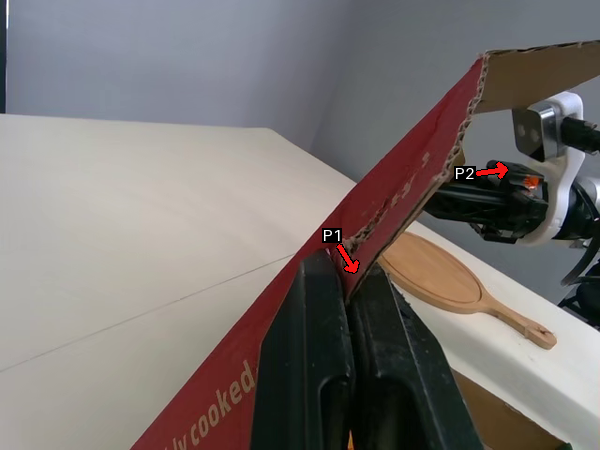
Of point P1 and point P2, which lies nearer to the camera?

point P1

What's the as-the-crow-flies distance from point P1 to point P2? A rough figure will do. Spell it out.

twenty-six centimetres

